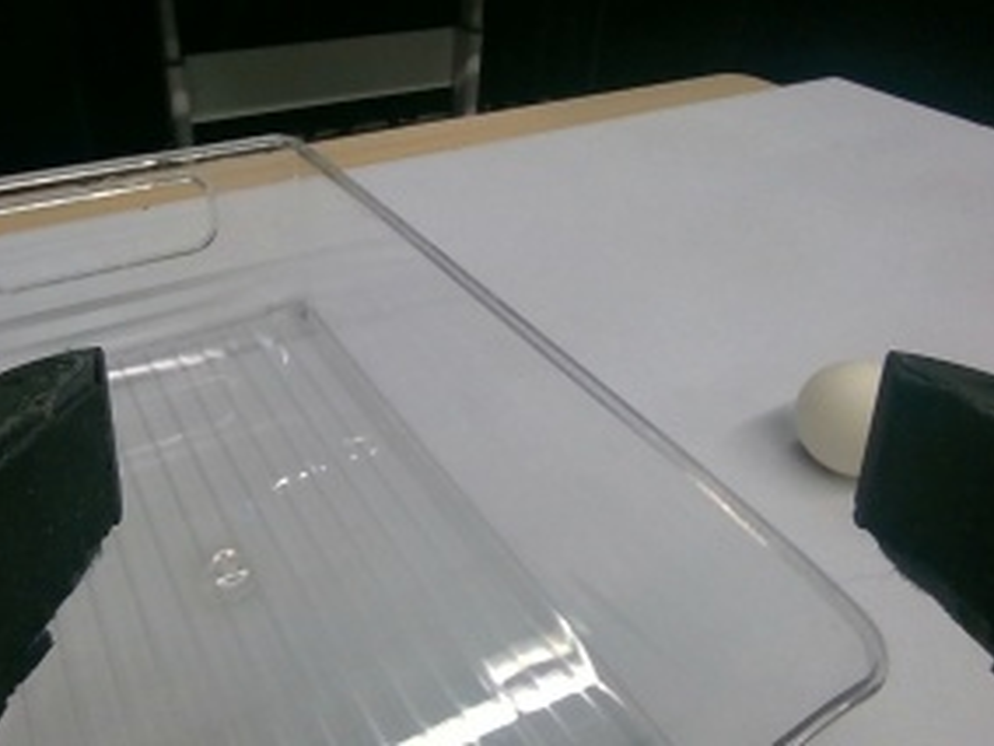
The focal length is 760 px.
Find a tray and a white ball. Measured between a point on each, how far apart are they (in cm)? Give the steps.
Tray: at (428, 558), depth: about 23.6 cm
White ball: at (838, 390), depth: about 25.5 cm
Gap in the image plane: about 14.7 cm
Depth gap = 25.5 - 23.6 = 1.9 cm
Distance = sqrt(gap in the image plane^2 + depth gap^2) = sqrt(14.7^2 + 1.9^2) = 14.8 cm
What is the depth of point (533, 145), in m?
0.513
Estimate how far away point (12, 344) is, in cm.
30.8
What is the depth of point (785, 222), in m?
0.441
